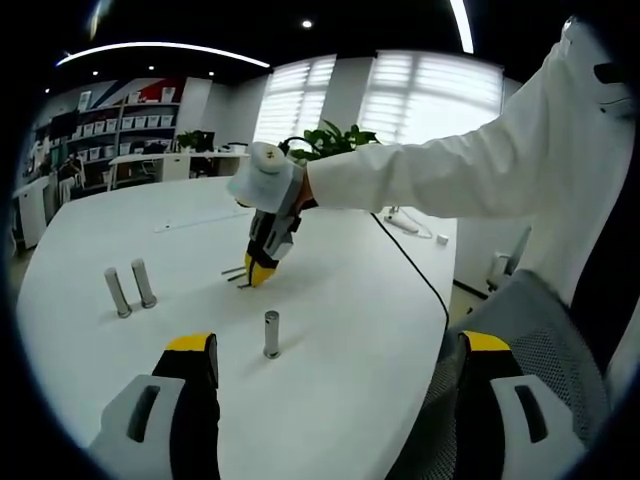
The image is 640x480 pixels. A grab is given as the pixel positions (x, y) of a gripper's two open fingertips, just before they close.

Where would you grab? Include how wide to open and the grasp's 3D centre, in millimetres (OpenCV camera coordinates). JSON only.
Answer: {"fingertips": [[255, 324], [288, 345]], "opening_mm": 43, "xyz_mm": [-64, 93, 195]}

